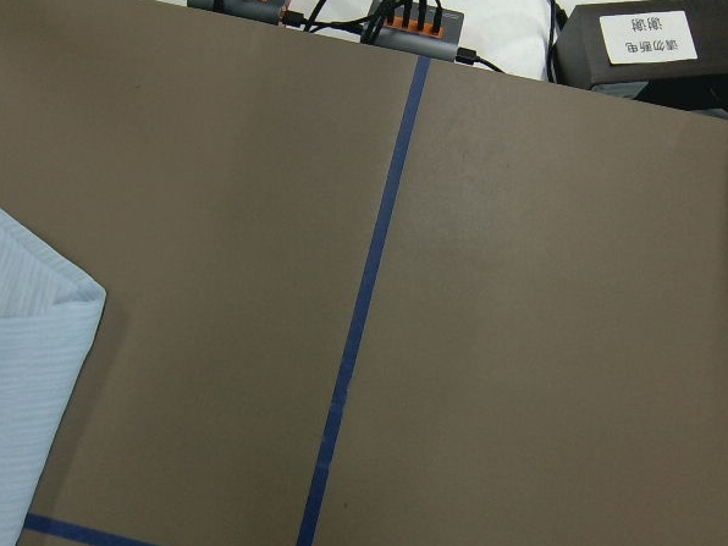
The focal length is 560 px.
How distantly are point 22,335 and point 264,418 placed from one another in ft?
0.60

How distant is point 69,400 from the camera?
393mm

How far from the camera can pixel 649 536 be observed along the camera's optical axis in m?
0.38

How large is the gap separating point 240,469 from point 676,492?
0.973ft

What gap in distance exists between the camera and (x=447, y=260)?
16.47 inches

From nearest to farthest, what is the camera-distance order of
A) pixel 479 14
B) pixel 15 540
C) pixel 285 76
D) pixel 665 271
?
pixel 15 540, pixel 665 271, pixel 285 76, pixel 479 14

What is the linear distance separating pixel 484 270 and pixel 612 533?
0.20 meters

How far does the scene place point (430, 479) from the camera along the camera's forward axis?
1.260 feet

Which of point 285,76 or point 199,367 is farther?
point 285,76

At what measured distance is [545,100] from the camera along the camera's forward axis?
1.470 ft

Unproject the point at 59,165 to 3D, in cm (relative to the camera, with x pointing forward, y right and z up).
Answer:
(43.0, -23.3, 8.2)

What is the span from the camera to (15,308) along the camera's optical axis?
0.41 metres

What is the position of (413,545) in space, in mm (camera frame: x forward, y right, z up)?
(375, 33, -180)

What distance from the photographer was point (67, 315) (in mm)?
393

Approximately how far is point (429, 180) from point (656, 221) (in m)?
0.17

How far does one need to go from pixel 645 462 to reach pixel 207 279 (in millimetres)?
334

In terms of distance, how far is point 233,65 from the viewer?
0.45m

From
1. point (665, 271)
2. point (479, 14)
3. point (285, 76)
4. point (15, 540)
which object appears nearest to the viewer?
point (15, 540)

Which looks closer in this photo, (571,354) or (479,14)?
(571,354)

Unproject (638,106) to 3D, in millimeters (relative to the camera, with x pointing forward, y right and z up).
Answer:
(448, 218, 132)

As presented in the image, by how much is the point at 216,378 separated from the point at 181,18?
292 millimetres

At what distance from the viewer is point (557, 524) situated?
379mm

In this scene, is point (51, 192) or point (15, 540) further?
point (51, 192)
